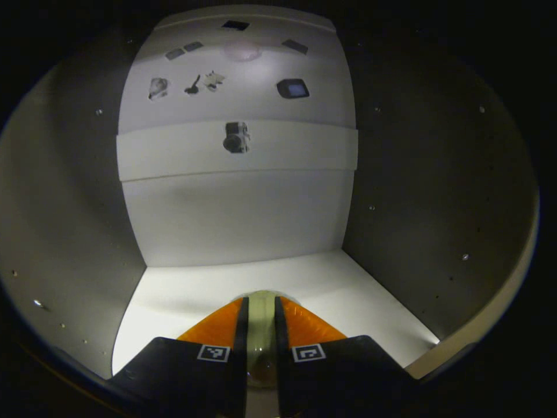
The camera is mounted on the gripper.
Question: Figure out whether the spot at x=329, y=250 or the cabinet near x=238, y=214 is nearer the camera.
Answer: the cabinet near x=238, y=214

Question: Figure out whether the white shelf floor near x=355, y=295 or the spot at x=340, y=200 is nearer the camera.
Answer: the white shelf floor near x=355, y=295

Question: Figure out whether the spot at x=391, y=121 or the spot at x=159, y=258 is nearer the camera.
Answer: the spot at x=391, y=121

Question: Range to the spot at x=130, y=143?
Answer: The depth is 17.3 cm.

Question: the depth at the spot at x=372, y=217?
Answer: It's about 26.2 cm away.

